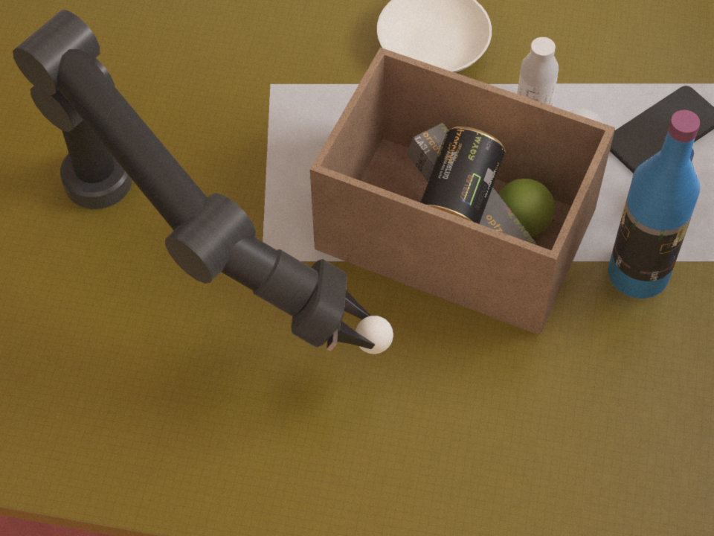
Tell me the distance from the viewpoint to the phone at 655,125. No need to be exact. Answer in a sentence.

It's roughly 1.8 meters from the lens.

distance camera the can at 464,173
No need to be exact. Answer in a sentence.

The depth is 1.6 meters.

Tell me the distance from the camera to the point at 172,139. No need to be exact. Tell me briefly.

1.8 meters from the camera.

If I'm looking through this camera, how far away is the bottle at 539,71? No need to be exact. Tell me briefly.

Around 1.8 meters.

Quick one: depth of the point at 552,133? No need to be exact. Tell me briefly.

Roughly 1.7 meters from the viewpoint.

